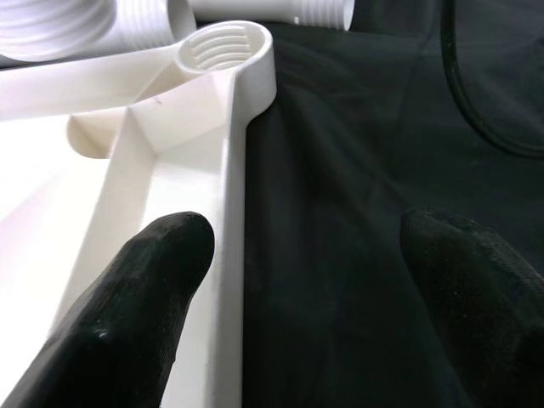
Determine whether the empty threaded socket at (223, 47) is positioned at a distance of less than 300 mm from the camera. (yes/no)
Yes.
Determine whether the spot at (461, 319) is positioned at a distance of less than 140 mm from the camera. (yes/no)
Yes.
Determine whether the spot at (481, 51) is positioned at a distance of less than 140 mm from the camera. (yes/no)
No.
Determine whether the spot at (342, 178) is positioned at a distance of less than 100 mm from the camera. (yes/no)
No.
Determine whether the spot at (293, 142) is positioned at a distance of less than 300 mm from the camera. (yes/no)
Yes.
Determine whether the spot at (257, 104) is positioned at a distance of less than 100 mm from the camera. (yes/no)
No.
